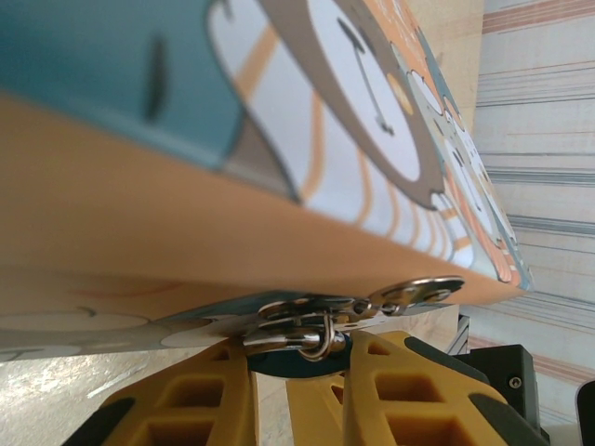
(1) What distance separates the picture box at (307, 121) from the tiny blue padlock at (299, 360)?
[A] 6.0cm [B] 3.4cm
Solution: A
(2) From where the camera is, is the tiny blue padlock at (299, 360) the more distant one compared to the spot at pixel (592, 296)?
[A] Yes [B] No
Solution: B
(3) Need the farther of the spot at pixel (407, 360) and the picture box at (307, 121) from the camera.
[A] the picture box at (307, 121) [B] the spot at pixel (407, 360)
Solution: B
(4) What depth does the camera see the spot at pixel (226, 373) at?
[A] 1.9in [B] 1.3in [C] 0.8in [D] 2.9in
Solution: D
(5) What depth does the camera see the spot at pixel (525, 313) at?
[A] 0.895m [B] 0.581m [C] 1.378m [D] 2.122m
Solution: B
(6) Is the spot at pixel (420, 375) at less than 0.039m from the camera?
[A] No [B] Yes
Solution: A
